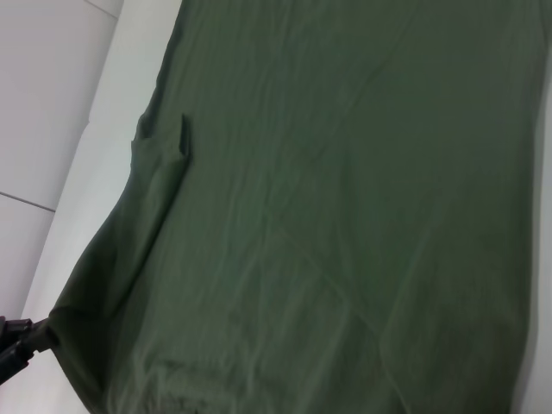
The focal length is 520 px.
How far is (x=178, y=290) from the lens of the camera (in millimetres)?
432

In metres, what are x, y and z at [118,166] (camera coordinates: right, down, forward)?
(-0.216, -0.056, 0.698)

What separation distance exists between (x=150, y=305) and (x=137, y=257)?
64mm

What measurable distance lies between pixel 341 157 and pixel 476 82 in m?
0.09

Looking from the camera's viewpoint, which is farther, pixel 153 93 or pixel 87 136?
pixel 87 136

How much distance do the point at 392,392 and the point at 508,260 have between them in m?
0.08

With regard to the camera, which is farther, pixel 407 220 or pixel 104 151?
pixel 104 151

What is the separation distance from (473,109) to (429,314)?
100mm

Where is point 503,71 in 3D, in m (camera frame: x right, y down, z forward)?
(0.104, -0.064, 0.246)

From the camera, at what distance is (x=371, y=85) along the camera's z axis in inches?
12.63

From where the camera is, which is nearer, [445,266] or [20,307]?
[445,266]

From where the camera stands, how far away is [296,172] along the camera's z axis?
353 millimetres

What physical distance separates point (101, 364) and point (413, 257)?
0.36 m

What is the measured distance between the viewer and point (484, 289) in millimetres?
218

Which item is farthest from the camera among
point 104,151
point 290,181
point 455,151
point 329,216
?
point 104,151

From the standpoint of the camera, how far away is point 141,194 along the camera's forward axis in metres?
0.56

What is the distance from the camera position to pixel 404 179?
0.27m

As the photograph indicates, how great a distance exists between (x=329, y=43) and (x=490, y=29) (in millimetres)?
136

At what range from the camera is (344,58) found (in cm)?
35.4

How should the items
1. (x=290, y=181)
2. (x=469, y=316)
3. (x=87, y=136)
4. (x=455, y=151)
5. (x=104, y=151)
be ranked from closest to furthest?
1. (x=469, y=316)
2. (x=455, y=151)
3. (x=290, y=181)
4. (x=104, y=151)
5. (x=87, y=136)

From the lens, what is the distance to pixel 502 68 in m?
0.25

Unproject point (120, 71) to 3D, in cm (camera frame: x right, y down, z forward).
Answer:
(-26.1, -22.5, 85.8)

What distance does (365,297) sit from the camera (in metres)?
0.27
